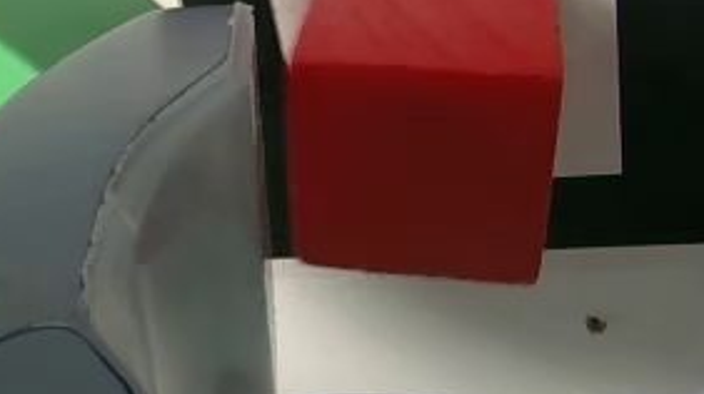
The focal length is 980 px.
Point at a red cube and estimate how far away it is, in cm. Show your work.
Position in the image: (423, 118)
Edge pixels: (289, 113), (558, 123)
Size in pixels = √((558 - 289)² + (123 - 113)²) = 269 px
True size ≈ 3.9 cm
Distance from the camera = focal length · true size / size in pixels = 980 · 3.9 / 269 = 14.2 cm
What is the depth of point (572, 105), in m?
0.183
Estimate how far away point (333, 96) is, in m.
0.146
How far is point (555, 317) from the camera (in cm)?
21.1
